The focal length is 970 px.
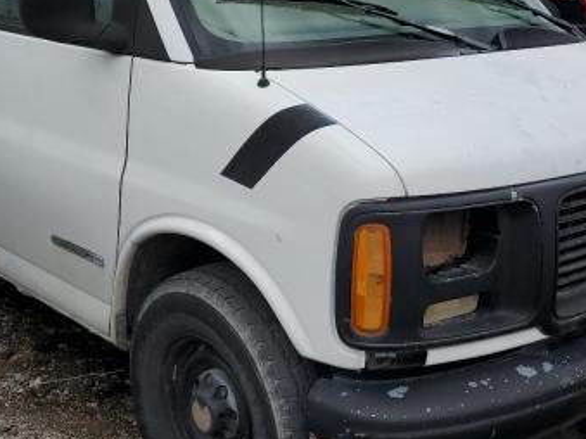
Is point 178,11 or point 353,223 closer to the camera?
point 353,223

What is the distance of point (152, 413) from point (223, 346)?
1.77ft

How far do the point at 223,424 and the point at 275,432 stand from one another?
1.01 feet

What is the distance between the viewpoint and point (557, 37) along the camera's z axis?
352 centimetres

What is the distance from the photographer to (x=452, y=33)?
10.4ft

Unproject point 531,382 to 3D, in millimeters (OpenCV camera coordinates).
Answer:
(614, 419, 2537)

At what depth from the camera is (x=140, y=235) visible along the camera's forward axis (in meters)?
2.98

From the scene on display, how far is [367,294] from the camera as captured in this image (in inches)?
94.2

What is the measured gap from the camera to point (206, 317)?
8.97 feet

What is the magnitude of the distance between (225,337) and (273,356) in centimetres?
17

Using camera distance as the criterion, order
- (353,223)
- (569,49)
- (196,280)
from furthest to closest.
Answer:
(569,49) → (196,280) → (353,223)

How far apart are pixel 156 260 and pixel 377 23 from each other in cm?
104

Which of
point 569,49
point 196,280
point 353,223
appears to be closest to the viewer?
point 353,223

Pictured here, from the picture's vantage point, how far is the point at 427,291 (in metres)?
2.41

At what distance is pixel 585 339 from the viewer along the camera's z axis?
109 inches

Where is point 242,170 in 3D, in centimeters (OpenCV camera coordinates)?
(-14, -13, 260)

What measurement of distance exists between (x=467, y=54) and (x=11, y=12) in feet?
5.49

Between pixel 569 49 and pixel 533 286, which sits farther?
pixel 569 49

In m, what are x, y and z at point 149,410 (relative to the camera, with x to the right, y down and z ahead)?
(-0.46, 0.61, 3.12)

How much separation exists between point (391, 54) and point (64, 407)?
6.35 feet

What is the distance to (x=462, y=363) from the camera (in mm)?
2574

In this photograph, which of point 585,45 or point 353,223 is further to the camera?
point 585,45

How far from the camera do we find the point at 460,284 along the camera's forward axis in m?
2.46
